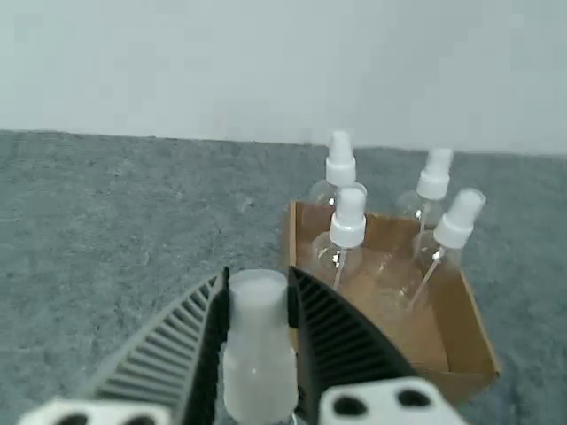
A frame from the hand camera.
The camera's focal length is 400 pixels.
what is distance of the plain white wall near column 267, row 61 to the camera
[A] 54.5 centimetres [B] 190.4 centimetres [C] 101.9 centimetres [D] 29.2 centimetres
A
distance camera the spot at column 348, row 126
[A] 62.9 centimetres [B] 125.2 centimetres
A
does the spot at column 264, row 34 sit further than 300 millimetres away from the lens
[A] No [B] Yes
B
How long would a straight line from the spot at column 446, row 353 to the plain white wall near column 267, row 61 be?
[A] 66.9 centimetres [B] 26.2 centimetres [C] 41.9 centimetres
C
